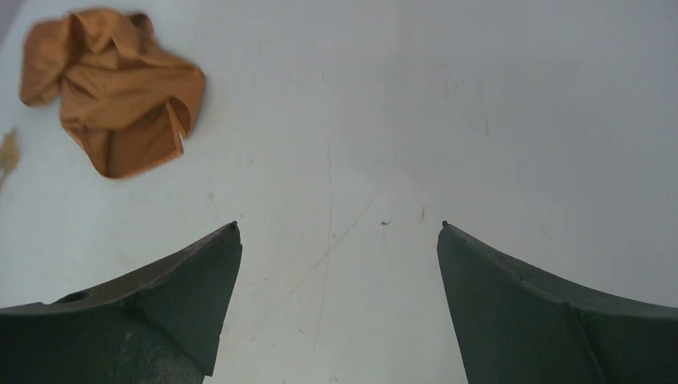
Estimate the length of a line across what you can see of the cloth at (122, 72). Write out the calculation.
True size ≈ 19.9 cm
Opposite edges: (68, 132), (154, 38)
Size in the image = sqrt((154 - 68)^2 + (132 - 38)^2) = 127 px
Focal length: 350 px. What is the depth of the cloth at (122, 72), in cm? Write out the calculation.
Depth = focal length * true size / size in the image = 350 * 19.9 / 127 = 54.8 cm
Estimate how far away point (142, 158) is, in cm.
50.0
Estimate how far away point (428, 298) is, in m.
0.384
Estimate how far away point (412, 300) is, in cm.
38.7
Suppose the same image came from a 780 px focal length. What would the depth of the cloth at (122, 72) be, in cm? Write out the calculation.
Depth = focal length * true size / size in the image = 780 * 19.9 / 127 = 122.2 cm
